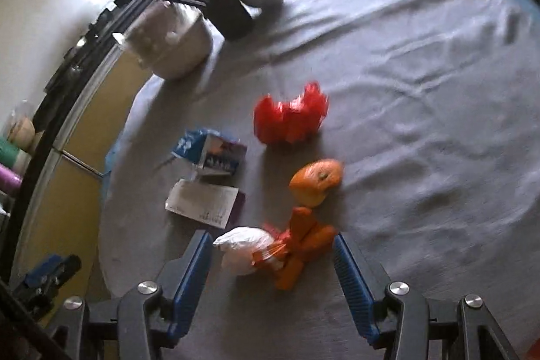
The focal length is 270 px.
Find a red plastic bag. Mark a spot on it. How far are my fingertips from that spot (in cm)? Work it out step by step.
Where the fingertips would meet: pixel (271, 239), depth ≈ 12.9 cm
Red plastic bag: pixel (294, 120), depth ≈ 26.6 cm
Ahead = object depth - fingertip depth = 26.6 - 12.9 = 13.7 cm
Right of the fingertips ≈ 2.5 cm
Down from the fingertips ≈ -8.1 cm
Distance = √(ahead² + right² + down²) = √(13.7² + 2.5² + (-8.1)²) = 16.1 cm
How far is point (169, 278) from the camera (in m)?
0.085
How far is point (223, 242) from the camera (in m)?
0.232
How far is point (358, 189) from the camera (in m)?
0.233
